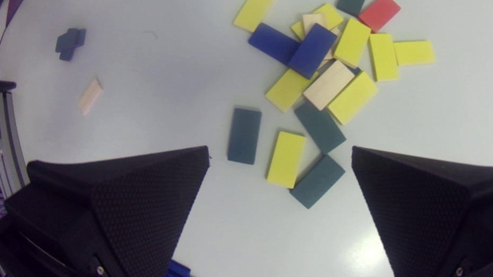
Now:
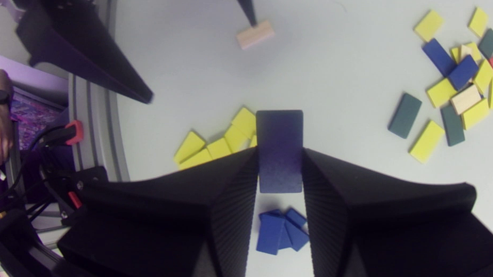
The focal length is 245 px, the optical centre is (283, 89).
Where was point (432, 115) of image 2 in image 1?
[283, 122]
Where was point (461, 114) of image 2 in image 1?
[325, 108]
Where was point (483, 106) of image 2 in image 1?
[362, 84]
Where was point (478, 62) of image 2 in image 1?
[337, 27]
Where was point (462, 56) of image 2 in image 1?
[306, 30]
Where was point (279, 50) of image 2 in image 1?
[109, 106]
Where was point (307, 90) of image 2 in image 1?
[138, 139]
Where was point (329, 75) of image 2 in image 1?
[152, 117]
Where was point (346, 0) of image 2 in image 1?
[157, 24]
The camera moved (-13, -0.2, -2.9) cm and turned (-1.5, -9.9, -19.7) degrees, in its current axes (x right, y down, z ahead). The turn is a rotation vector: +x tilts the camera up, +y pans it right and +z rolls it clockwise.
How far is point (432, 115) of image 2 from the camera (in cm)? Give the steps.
Match in image 1: (283, 122)
Lens distortion: too large to triangulate
Estimated depth ≈ 21.9 cm
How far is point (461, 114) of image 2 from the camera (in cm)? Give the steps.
Match in image 1: (325, 108)
Lens distortion: too large to triangulate
Estimated depth ≈ 20.8 cm
